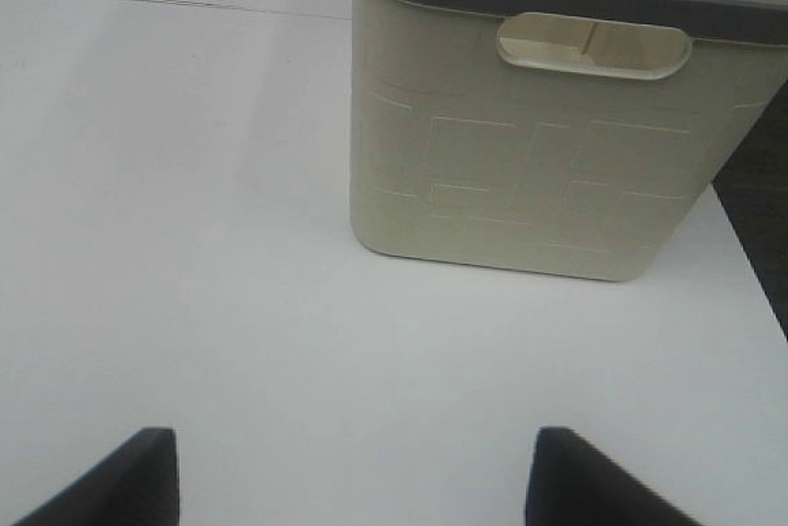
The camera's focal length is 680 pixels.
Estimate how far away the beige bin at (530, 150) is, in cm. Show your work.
Physical size: about 21.1 cm
Edges: (351, 139), (742, 139)
Size in pixels = 742 - 351 = 391 px
Distance from the camera = focal length * physical size / size in pixels = 680 * 21.1 / 391 = 36.7 cm
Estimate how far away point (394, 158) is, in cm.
39.5
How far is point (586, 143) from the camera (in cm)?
36.8
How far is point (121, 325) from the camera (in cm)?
42.6
